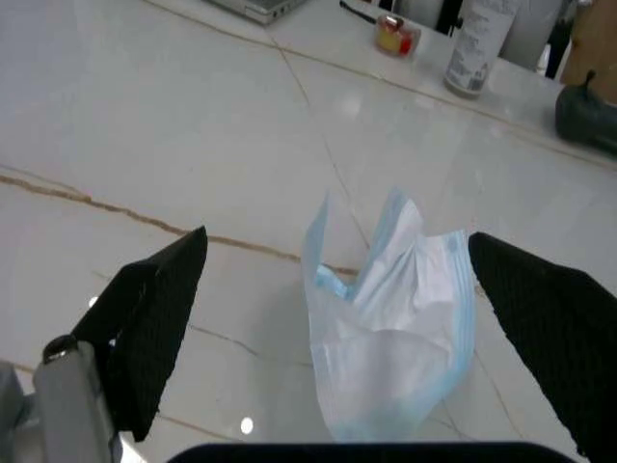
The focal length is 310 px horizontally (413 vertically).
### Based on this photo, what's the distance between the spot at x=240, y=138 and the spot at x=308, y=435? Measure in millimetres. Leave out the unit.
215

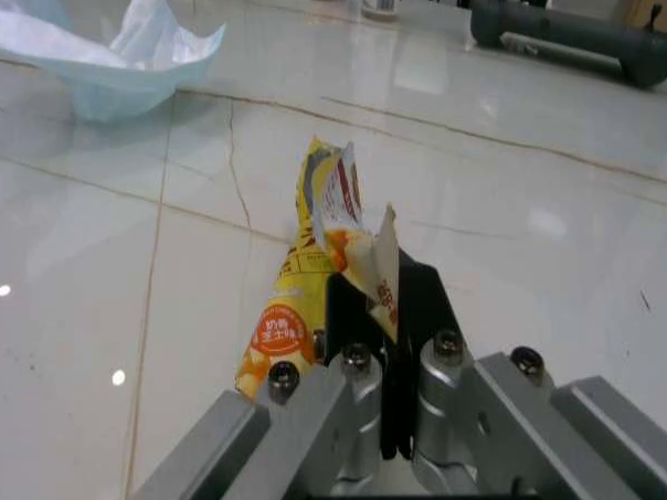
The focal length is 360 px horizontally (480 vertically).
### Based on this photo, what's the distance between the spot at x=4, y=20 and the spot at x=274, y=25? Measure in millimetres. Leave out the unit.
287

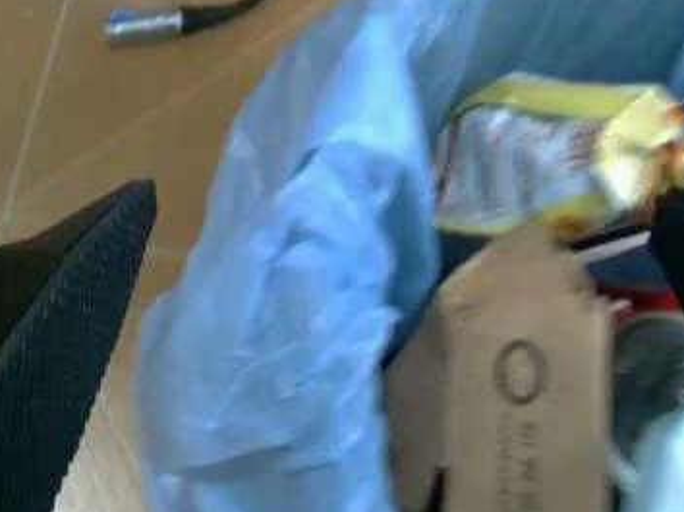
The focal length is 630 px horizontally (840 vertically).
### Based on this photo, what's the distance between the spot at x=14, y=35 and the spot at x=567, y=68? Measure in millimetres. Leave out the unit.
362

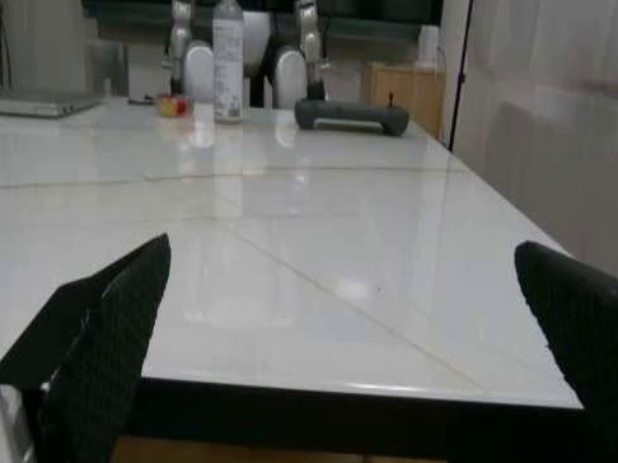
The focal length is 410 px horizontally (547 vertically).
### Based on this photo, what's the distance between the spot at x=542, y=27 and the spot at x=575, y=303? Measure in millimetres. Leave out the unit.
1601

